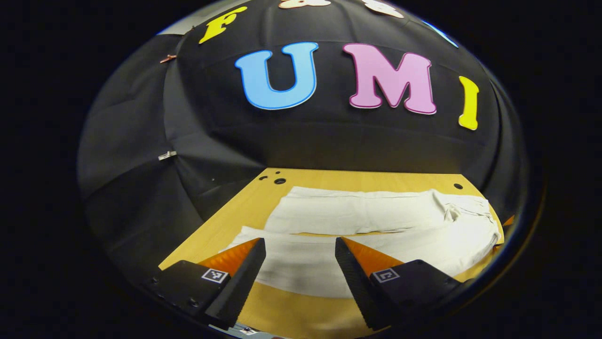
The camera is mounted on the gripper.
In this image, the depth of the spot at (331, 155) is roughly 23.3 in.
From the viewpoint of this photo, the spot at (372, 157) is 21.3 in away.
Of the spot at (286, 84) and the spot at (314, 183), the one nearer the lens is the spot at (286, 84).
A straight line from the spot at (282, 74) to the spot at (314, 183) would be 18.8 in long.
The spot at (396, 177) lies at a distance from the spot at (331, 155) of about 12.1 in.
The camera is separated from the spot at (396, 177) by 21.7 in.
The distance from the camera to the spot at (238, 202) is 19.5 in.
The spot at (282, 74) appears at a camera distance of 16.2 in.
